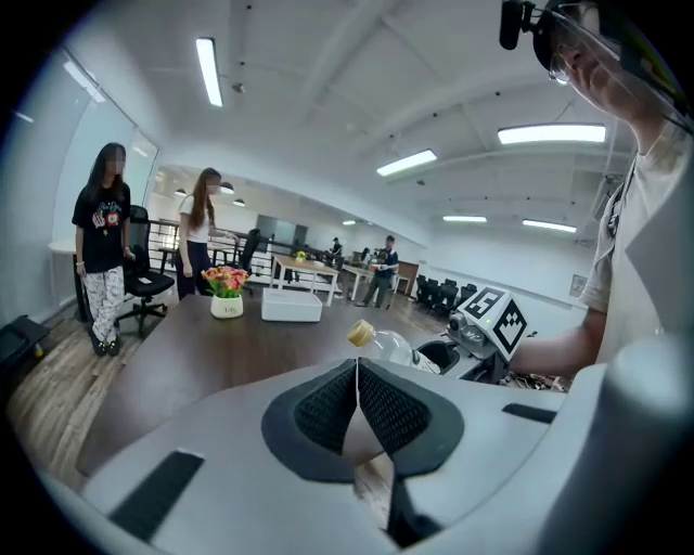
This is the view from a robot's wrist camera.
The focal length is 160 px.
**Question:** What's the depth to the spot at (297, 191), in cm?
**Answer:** I'd estimate 332.6 cm.

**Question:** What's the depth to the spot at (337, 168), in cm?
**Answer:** I'd estimate 365.1 cm.

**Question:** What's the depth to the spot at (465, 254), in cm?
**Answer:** I'd estimate 476.3 cm.

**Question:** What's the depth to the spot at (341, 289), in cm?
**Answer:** I'd estimate 451.5 cm.

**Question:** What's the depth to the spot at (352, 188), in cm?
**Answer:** I'd estimate 400.4 cm.

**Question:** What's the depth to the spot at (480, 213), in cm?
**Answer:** I'd estimate 394.4 cm.

